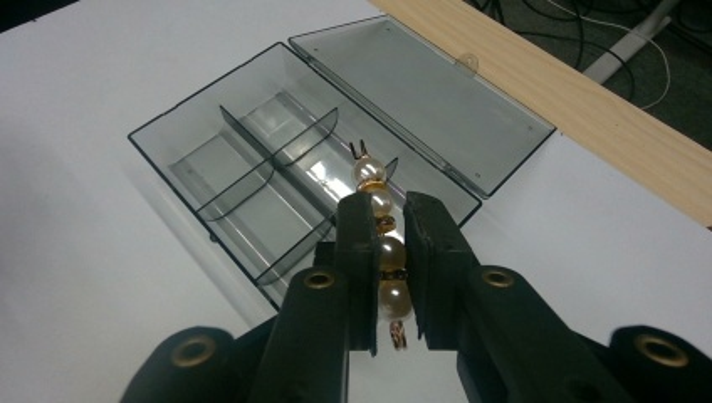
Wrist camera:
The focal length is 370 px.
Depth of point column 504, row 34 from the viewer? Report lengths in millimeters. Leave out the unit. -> 375
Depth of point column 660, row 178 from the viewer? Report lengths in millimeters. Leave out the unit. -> 302
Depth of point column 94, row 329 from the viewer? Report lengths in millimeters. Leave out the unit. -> 211
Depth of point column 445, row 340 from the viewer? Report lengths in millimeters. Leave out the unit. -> 80
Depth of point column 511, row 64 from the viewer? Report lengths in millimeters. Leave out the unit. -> 357
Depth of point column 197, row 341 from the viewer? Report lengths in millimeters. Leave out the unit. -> 59
